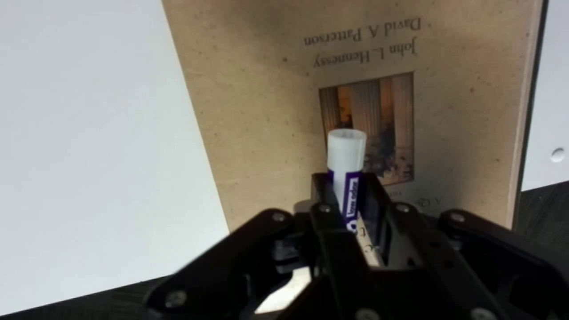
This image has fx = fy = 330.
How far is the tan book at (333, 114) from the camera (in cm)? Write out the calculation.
True size ≈ 19.0 cm
Edges: (196, 114), (526, 114)
Apparent size = 526 − 196 = 330 px
Depth = focal length × true size ÷ apparent size = 330 × 19.0 ÷ 330 = 19.0 cm
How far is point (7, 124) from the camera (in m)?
0.262
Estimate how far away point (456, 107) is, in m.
0.187
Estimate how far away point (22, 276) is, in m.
0.322
